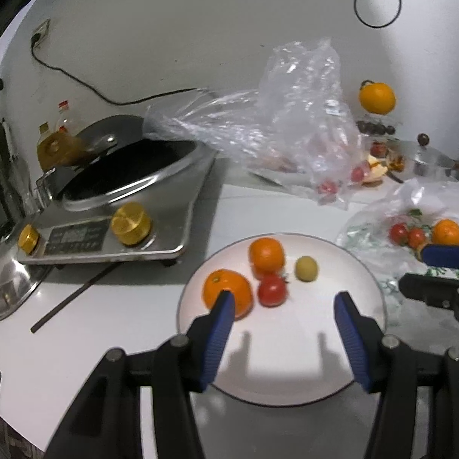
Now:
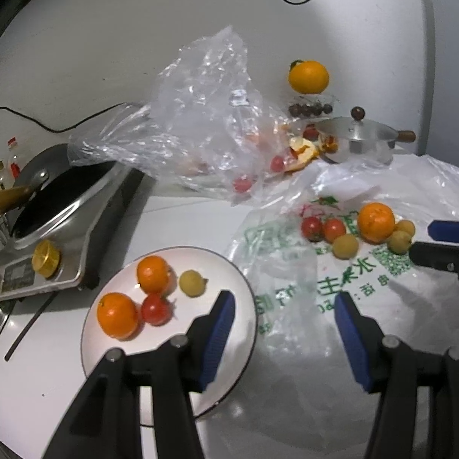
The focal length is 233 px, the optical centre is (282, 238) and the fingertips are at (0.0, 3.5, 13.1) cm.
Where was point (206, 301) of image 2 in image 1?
[318, 288]
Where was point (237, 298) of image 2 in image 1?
[360, 287]
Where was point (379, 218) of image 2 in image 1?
[451, 232]
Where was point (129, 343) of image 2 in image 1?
[238, 322]
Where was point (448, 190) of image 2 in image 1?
out of view
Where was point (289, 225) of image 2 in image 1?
[379, 229]
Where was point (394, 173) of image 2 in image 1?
out of view
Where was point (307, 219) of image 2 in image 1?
[396, 226]
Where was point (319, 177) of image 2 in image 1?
[418, 191]
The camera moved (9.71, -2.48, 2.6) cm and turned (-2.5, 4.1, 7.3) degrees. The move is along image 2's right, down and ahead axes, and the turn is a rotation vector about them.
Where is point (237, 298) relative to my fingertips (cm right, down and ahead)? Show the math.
Same point in image 1: (360, 287)
Lens distortion: small
With the camera's turn undone = (360, 287) rotated by (2.5, -4.1, -7.3) degrees = (346, 267)
Shift in x = 346 - 237 = 109 px
Pixels from centre = 346 - 282 = 64 px
Depth = (focal length · move right - pixels from centre · move ahead) / shift = (233 · 9.71 - 64 · 2.6) / 109 = (2262.43 - 166.4) / 109 = 2096.03 / 109 = 19.2 cm
Right of the camera ≈ -3.8 cm
Down from the camera ≈ 5.1 cm
Offset = (right, down, depth) - fingertips = (-3.8, 5.1, 19.2) - (0.0, 3.5, 13.1) = (-3.8, 1.6, 6.1) cm
If I closed now, would that point be between the fingertips? no
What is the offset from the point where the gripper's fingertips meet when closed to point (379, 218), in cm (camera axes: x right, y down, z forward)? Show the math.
Same point in image 1: (451, 232)
Lens distortion: too large to triangulate
Depth ≈ 23.5 cm
Right of the camera ≈ 10.5 cm
Down from the camera ≈ -2.1 cm
Offset = (right, down, depth) - fingertips = (10.5, -2.1, 23.5) - (0.0, 3.5, 13.1) = (10.5, -5.6, 10.4) cm
If I closed now, would that point be between the fingertips? no
